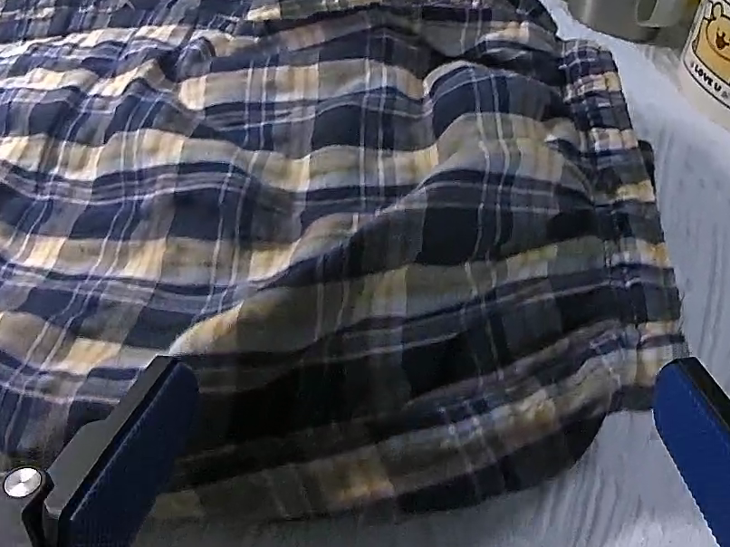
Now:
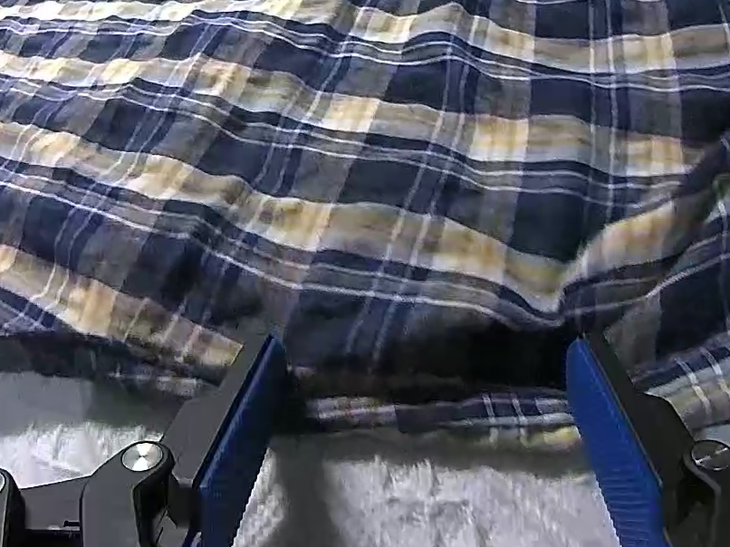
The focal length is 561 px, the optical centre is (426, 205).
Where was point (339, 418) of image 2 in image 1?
hidden
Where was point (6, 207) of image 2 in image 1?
out of view
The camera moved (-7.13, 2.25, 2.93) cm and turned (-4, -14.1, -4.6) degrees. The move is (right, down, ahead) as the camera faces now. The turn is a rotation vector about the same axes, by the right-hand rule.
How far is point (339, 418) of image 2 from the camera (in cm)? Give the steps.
Match in image 1: hidden, so can't triangulate
Estimated depth ≈ 11.4 cm
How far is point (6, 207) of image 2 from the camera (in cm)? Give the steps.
Match in image 1: out of view, so can't triangulate
Estimated depth ≈ 14.2 cm
